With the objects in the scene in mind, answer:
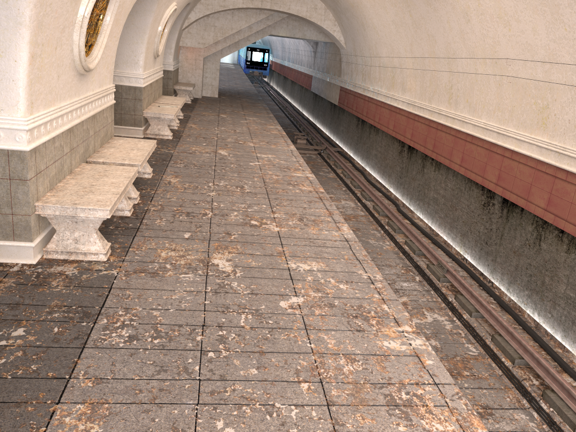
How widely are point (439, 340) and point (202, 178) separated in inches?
158

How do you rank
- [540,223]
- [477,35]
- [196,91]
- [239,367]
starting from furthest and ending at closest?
[196,91] → [477,35] → [540,223] → [239,367]

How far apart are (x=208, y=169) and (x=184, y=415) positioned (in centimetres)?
564

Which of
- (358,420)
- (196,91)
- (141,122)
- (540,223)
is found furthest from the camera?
(196,91)

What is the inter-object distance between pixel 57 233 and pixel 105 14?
8.88 feet

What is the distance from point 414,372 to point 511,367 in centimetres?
266

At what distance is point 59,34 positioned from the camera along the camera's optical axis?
4.30m

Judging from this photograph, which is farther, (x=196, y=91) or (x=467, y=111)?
(x=196, y=91)

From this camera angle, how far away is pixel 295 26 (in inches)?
711

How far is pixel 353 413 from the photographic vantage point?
2898mm

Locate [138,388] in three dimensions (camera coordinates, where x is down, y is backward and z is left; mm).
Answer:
(1003, -2893, 866)

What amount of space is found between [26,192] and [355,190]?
865 cm

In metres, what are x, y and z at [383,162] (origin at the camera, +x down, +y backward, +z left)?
(-1.35, -12.71, -2.43)

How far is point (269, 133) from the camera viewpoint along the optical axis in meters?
12.0

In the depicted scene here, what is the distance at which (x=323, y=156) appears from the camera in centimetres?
1550

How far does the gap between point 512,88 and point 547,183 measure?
1.59m

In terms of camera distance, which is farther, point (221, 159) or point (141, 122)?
point (141, 122)

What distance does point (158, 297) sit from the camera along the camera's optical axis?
3921 millimetres

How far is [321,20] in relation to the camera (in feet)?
51.7

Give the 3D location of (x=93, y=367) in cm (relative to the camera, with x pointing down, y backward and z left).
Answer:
(92, -303, 119)

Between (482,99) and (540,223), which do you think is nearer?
(540,223)

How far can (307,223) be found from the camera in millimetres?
6015

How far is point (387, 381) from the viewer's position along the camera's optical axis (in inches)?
127
